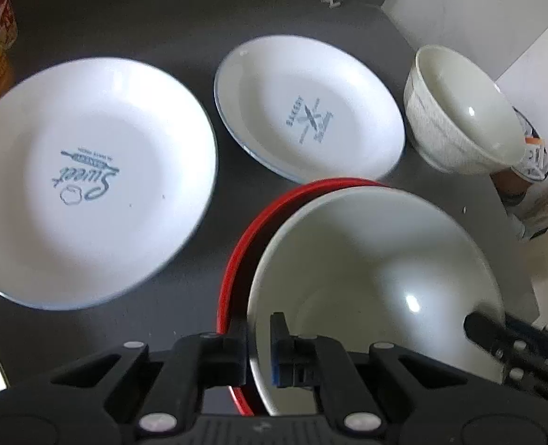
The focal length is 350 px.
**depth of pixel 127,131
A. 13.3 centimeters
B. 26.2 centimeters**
B

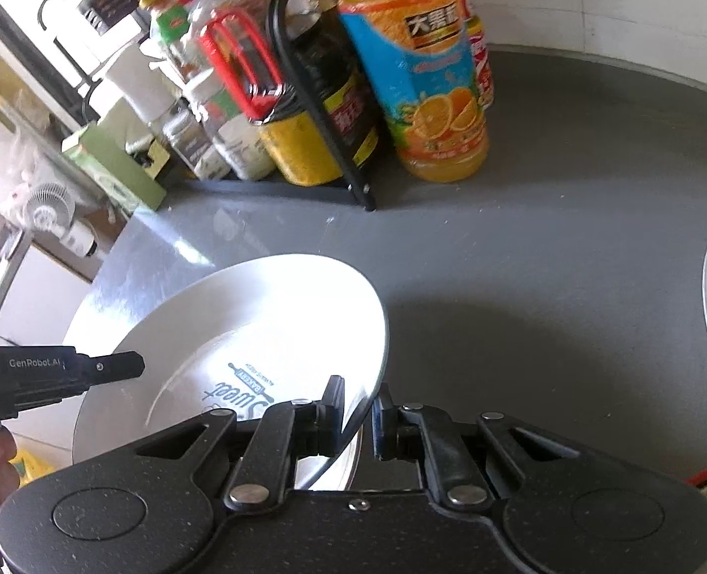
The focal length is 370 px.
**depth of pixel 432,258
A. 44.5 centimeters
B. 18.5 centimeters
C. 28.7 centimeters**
C

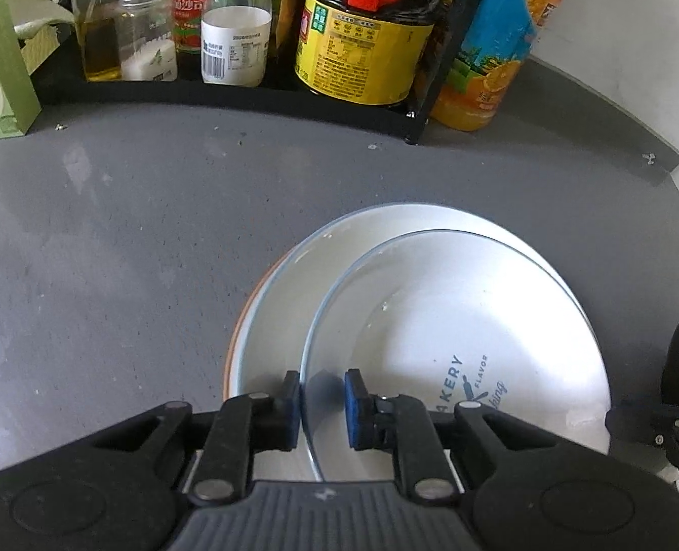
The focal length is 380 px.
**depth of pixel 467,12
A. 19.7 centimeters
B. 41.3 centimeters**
A

